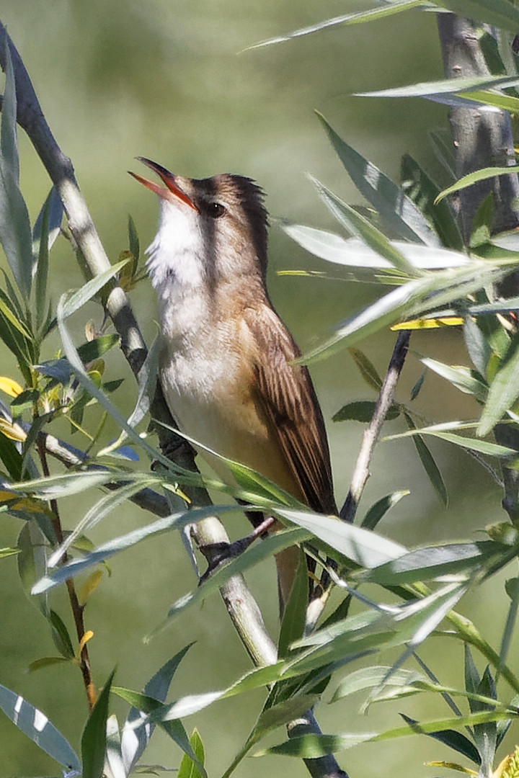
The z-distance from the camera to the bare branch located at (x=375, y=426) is 625 mm.
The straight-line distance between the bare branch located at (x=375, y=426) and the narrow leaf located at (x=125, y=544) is 177 mm.
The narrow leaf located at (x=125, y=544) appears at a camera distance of 480 mm.
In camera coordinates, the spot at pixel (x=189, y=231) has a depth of 922 mm.
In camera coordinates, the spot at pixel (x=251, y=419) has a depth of 889 mm.
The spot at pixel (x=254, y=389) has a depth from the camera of 888 mm.
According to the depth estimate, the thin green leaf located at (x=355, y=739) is 506 mm from the camera.
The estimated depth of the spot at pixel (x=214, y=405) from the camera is 866 mm.
